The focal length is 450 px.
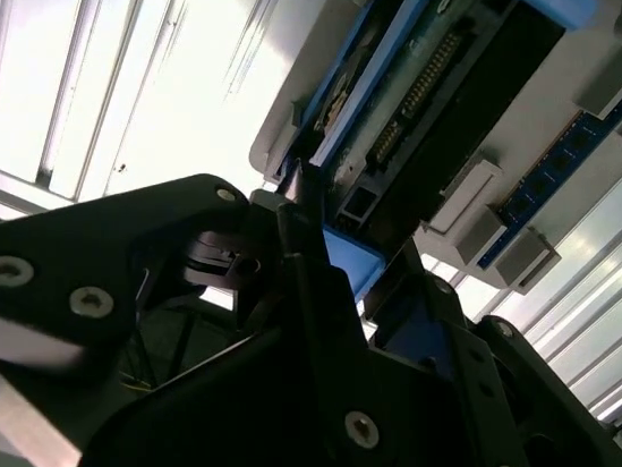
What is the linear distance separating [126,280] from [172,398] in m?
0.021

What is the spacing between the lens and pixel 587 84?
247mm

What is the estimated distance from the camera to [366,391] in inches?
2.85

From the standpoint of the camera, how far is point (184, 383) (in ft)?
0.225

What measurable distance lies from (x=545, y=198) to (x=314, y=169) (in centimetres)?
16.7

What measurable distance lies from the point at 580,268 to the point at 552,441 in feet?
0.885

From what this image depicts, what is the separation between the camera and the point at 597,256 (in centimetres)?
31.7

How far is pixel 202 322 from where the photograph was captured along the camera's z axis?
1.413 metres

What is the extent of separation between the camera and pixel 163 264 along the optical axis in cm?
9.8

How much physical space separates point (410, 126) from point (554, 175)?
178 millimetres

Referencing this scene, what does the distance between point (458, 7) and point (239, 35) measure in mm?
161

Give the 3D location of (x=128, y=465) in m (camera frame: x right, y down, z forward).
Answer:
(-0.023, 0.029, 0.055)

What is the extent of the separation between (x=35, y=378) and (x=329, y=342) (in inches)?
1.77

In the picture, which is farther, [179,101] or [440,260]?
[440,260]

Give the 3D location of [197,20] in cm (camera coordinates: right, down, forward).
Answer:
(-6.0, -11.2, 23.7)

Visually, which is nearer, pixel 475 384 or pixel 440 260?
pixel 475 384

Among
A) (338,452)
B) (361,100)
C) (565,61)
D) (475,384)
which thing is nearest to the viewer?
(338,452)

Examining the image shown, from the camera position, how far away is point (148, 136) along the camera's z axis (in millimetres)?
270

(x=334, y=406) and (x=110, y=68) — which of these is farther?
(x=110, y=68)

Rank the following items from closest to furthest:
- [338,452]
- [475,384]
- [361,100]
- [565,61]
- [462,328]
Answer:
[338,452] < [475,384] < [462,328] < [361,100] < [565,61]

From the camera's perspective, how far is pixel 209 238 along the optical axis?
106mm

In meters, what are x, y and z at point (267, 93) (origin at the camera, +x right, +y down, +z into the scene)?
(-0.024, -0.080, 0.256)

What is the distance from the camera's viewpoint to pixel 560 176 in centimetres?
25.1
